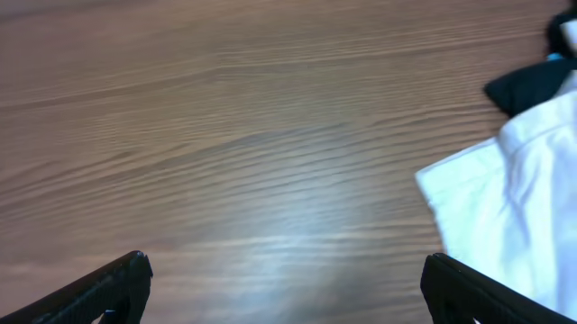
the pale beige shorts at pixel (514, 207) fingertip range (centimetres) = 29.9
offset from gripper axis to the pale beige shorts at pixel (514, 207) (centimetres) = 22.6 to the right / 9.1 down
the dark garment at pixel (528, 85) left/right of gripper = right
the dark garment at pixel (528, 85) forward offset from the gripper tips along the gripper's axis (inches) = 9.8
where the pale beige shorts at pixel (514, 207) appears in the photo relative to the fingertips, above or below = above
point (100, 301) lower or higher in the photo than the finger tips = lower
